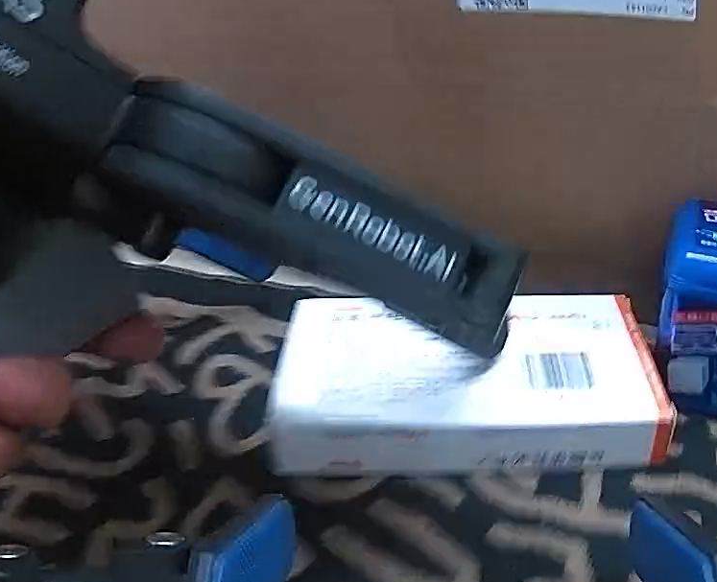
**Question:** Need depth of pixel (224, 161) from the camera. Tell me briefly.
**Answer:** Pixel (224, 161) sits about 135 millimetres away.

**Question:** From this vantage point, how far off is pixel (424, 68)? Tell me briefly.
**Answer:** Approximately 249 millimetres.

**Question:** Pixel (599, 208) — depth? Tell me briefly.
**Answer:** 248 millimetres or so.

